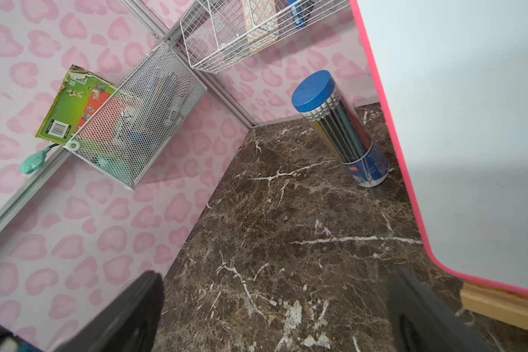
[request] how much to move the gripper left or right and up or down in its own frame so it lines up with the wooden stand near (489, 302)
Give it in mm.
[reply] right 193, down 130
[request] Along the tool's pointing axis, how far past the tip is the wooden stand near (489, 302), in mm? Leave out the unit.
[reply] 79
